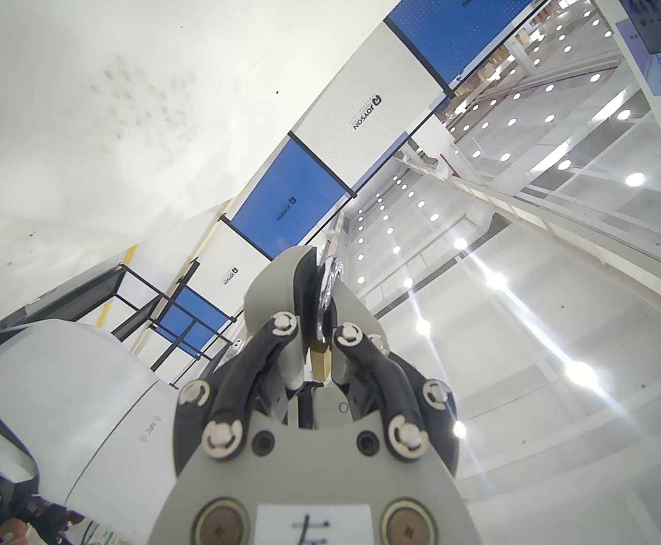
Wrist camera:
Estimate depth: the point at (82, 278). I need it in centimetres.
170.8 centimetres.
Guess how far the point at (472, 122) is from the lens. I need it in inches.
380.1 inches.
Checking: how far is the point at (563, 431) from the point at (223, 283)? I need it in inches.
306.6 inches.
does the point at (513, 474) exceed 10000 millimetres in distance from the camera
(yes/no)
No.
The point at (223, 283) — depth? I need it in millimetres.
4384 millimetres.
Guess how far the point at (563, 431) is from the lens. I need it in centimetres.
490.9 centimetres.
